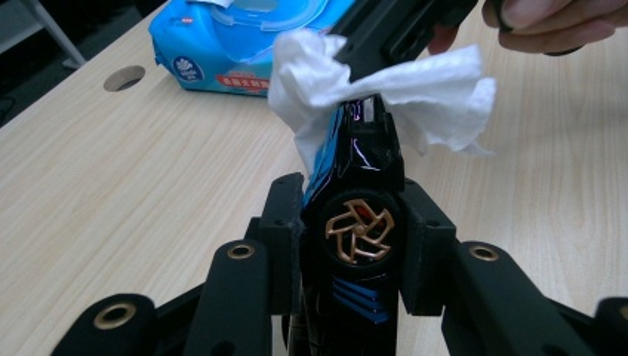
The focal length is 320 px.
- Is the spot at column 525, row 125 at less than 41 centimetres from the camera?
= yes
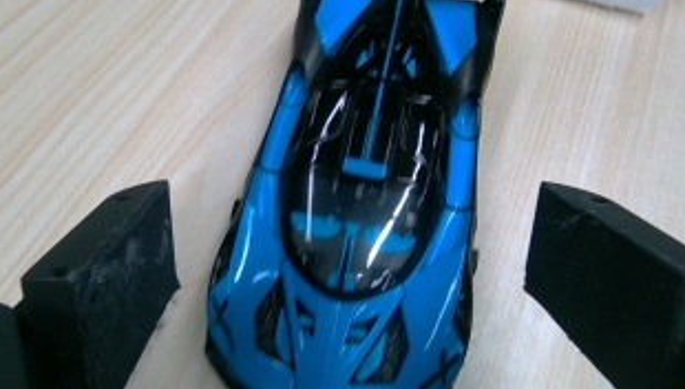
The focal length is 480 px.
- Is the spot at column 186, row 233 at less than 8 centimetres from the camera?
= no
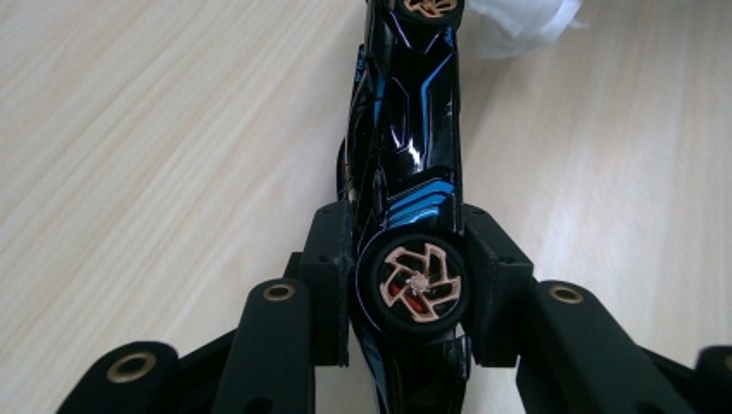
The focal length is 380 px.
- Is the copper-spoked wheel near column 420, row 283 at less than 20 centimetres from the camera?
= yes
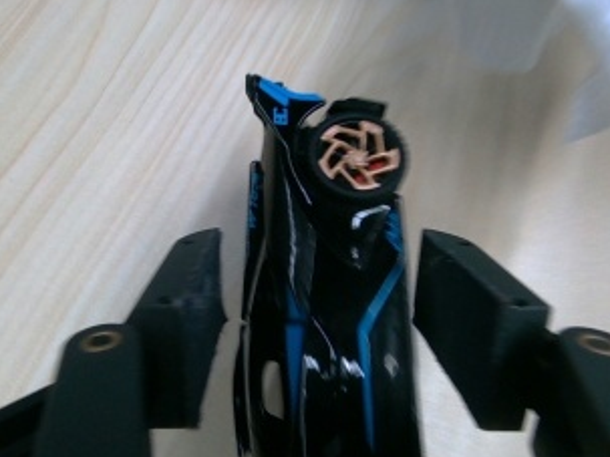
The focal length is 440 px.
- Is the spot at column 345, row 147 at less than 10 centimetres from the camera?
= yes
